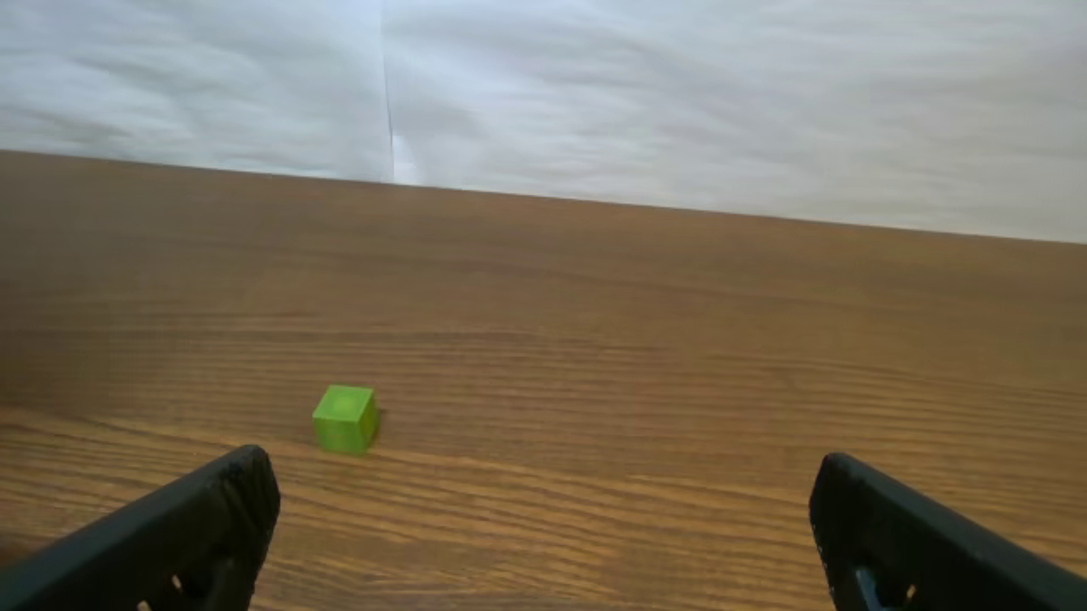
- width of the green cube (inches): 1.4
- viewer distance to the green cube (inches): 12.1
